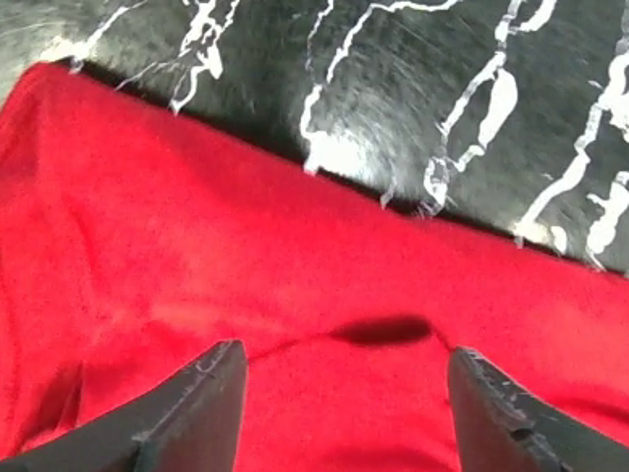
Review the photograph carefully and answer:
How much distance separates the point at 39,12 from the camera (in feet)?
0.681

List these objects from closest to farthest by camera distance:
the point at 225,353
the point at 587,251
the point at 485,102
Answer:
the point at 225,353 → the point at 485,102 → the point at 587,251

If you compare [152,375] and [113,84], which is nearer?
[113,84]

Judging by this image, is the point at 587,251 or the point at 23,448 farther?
the point at 587,251

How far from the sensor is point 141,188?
8.05 inches

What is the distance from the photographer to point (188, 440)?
0.099m

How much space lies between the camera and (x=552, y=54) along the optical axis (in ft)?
0.772

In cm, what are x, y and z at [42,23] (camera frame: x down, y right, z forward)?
(-6.7, -8.5, 20.9)

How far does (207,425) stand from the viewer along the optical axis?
0.367 ft

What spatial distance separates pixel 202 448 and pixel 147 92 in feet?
0.474

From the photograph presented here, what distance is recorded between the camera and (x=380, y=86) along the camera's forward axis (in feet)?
0.754

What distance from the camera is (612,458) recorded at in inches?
3.04

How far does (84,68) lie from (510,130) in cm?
15.3

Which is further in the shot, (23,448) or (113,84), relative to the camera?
(23,448)

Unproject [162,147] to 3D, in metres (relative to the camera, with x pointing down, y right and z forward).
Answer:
(-0.027, -0.047, 0.203)

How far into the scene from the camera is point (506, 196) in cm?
25.0

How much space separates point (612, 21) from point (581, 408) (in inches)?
6.43

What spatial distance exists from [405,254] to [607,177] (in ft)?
0.310

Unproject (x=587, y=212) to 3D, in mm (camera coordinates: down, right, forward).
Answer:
(-10, 114, 258)

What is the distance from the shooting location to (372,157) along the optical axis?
0.779 feet

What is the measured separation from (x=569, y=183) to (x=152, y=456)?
0.217 metres

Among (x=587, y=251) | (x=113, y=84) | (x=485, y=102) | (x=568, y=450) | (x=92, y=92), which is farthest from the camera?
(x=587, y=251)
